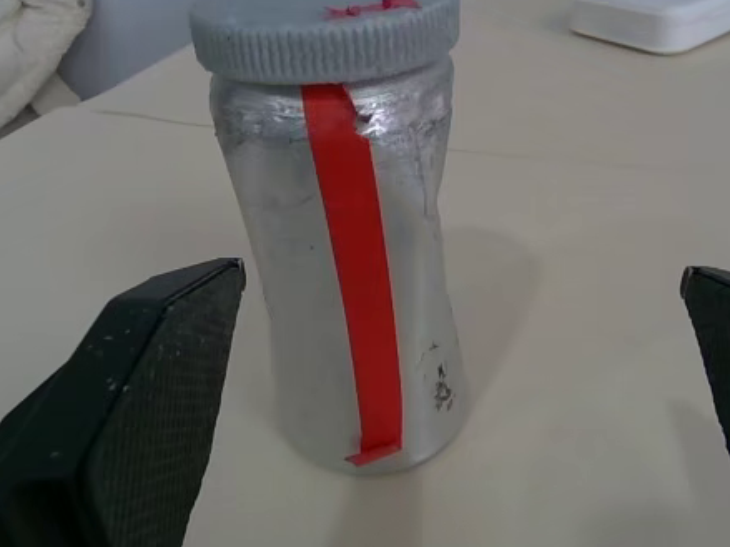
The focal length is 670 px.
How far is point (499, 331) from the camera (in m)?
0.191
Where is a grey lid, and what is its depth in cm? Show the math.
Location: (265, 29)
Edges: (192, 28), (458, 19)
Apparent size = sqrt((458 - 192)**2 + (28 - 19)**2) = 266 px
Real size ~ 4.4 cm
Depth = focal length * real size / apparent size = 670 * 4.4 / 266 = 11.1 cm
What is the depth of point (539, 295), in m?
0.203
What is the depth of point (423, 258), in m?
0.130
